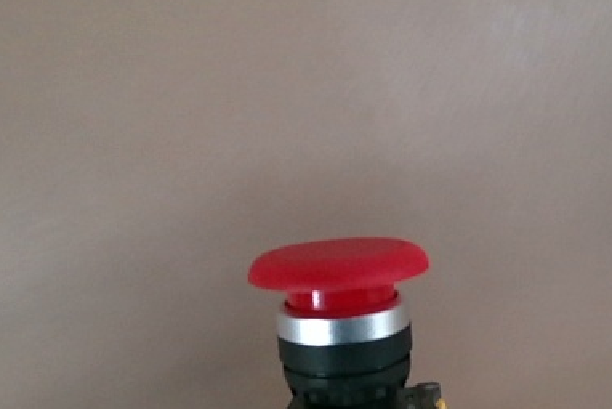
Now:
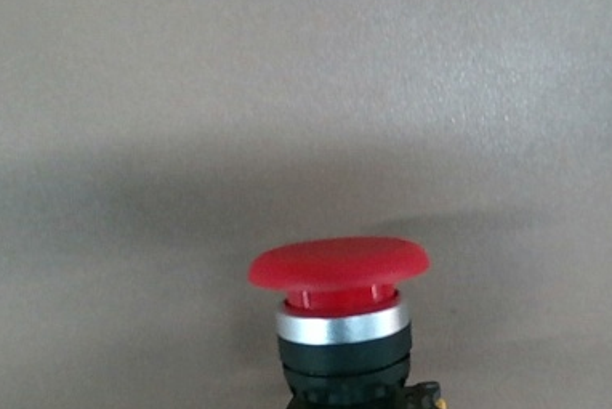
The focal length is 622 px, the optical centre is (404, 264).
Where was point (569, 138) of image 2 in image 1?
out of view
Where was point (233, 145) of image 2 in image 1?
[534, 25]
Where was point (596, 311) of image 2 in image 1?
out of view
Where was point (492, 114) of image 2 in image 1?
out of view
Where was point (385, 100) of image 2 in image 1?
out of view
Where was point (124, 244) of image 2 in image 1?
[487, 87]
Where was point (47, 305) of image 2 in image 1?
[453, 127]
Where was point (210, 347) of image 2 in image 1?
[536, 131]
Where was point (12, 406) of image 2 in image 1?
[441, 185]
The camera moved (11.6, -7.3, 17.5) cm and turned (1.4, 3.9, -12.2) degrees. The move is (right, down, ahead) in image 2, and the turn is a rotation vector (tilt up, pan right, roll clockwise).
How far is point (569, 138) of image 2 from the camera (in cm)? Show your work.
Match in image 1: out of view, so can't triangulate
Depth: about 16.5 cm
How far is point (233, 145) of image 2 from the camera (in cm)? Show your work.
Match in image 1: (534, 25)
Lens distortion: small
Without the rotation = (534, 25) rotated by (-1.4, -3.9, 12.2) degrees = (534, 73)
Shift in x = 534 - 233 = 301 px
Pixels from centre = 534 - 404 = 130 px
Depth = (focal length * move right - pixels from centre * move ahead) / shift = (622 * 11.6 - 130 * 17.5) / 301 = (7215.2 - 2275) / 301 = 4940.2 / 301 = 16.4 cm
